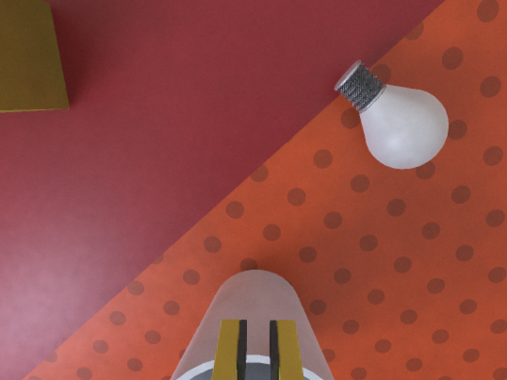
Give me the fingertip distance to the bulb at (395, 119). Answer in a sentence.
The Euclidean distance from the gripper fingertips to the bulb at (395, 119) is 0.110 meters.

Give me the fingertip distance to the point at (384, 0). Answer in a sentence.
The Euclidean distance from the gripper fingertips to the point at (384, 0) is 0.165 meters.

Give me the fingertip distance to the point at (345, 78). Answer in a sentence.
The Euclidean distance from the gripper fingertips to the point at (345, 78) is 0.116 meters.

